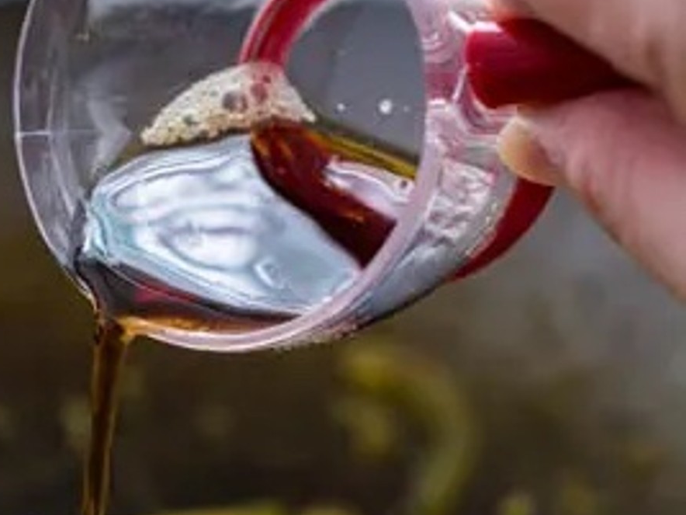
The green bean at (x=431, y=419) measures 8 millimetres across.
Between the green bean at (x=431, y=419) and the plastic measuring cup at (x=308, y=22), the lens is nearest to the plastic measuring cup.
